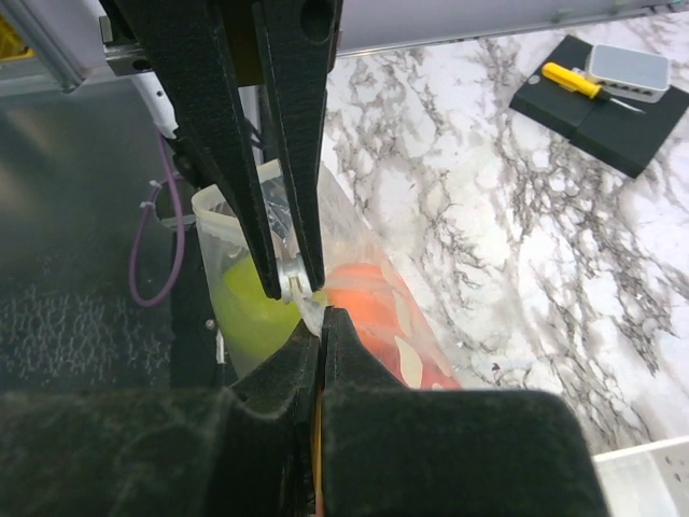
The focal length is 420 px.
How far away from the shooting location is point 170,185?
1.906ft

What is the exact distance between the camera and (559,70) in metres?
0.591

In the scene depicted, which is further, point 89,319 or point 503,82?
point 503,82

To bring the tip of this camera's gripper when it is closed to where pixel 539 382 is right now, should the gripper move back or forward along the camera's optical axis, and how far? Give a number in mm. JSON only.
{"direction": "forward", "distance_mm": 310}

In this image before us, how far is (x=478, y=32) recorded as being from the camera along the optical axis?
713mm

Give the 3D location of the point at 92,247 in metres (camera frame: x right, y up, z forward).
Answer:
(-0.340, 0.019, 0.556)

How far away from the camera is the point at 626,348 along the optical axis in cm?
47.1

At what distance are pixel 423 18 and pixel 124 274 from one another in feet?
2.007

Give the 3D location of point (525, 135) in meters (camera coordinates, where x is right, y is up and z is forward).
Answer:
(0.255, 0.181, 0.600)

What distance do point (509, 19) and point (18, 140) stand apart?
825 millimetres

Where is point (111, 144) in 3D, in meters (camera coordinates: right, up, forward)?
(-0.355, 0.175, 0.627)

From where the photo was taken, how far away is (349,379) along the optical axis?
83 millimetres

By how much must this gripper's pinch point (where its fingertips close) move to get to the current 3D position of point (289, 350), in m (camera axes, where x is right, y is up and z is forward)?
(-0.008, -0.002, -0.049)

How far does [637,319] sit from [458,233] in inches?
8.97

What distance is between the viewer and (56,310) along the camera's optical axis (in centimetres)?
52.2

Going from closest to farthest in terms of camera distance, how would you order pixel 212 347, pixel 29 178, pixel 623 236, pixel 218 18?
1. pixel 218 18
2. pixel 212 347
3. pixel 623 236
4. pixel 29 178

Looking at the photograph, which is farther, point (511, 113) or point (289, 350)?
point (511, 113)

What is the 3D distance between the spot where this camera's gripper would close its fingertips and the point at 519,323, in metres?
0.400

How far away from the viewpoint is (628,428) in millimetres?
436

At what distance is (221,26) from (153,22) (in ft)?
0.046

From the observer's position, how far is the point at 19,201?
59.5cm

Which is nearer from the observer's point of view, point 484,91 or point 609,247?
point 609,247

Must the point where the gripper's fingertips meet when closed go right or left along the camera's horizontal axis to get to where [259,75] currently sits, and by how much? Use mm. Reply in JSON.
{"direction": "left", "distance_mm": 18}

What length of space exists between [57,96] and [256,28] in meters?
0.765

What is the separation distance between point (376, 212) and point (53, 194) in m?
0.462

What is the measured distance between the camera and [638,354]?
467mm

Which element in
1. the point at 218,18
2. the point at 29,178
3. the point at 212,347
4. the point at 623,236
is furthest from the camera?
the point at 29,178
